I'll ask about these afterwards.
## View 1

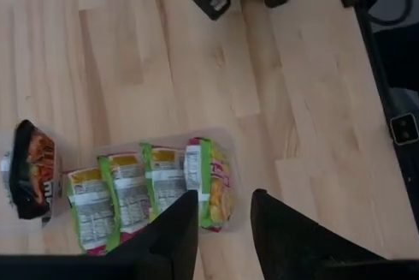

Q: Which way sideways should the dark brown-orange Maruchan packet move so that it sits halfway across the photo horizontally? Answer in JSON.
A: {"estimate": "right"}
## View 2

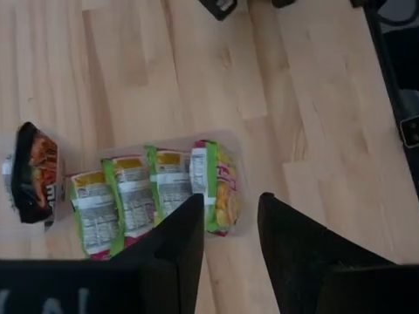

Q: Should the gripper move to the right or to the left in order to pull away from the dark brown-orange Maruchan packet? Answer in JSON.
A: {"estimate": "right"}
